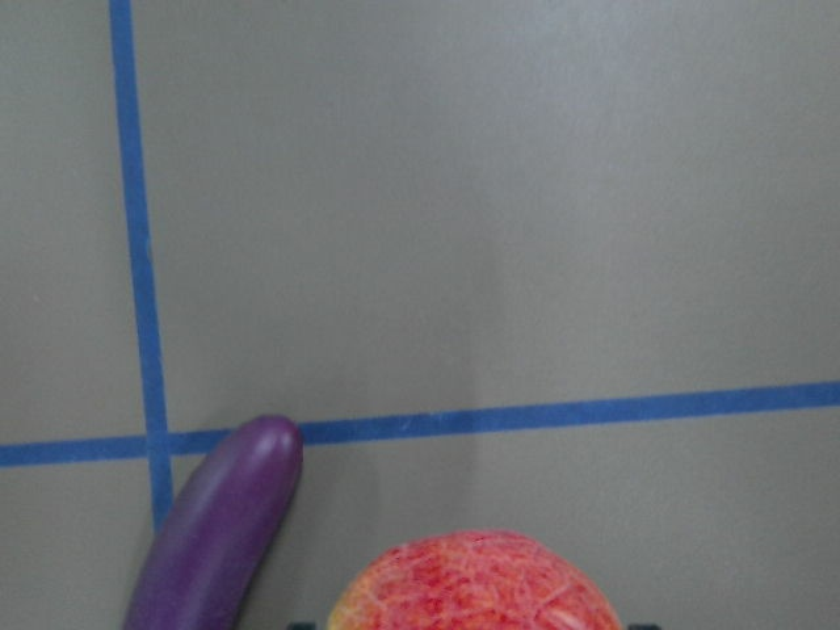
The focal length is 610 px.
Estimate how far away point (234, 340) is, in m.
0.262
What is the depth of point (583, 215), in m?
0.251
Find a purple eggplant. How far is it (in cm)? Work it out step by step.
Location: (214, 537)
Endpoints: (172, 508), (264, 551)
Size in pixels = sqrt((264 - 172)**2 + (551 - 508)**2) = 102 px
Actual size ~ 4.0 cm
Depth = focal length * actual size / size in pixels = 610 * 4.0 / 102 = 23.9 cm
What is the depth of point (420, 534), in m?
0.255
